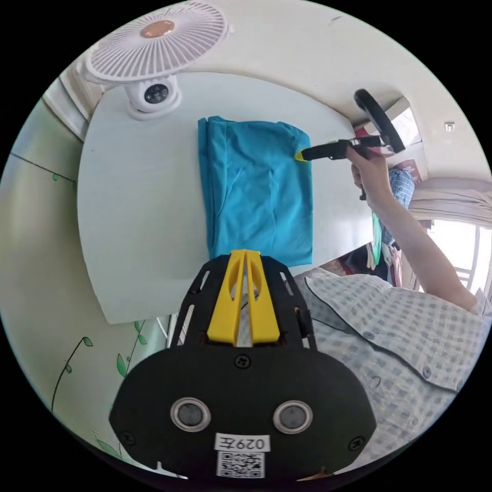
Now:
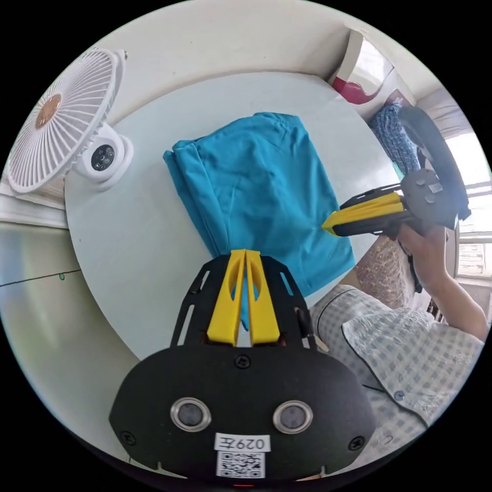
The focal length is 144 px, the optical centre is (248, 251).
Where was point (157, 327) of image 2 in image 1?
[154, 280]
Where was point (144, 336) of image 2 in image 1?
[128, 288]
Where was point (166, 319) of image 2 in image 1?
[172, 272]
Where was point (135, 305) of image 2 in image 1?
[134, 242]
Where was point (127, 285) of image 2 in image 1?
[137, 211]
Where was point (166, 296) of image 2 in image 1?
[186, 243]
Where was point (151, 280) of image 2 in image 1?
[176, 216]
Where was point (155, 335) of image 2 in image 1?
[144, 291]
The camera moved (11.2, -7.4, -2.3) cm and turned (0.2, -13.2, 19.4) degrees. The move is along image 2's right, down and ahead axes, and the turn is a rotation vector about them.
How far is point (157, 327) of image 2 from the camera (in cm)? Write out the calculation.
Same point in image 1: (154, 280)
Lens distortion: too large to triangulate
Depth ≈ 23.7 cm
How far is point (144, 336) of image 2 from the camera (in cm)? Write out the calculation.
Same point in image 1: (128, 288)
Lens distortion: too large to triangulate
Depth ≈ 23.2 cm
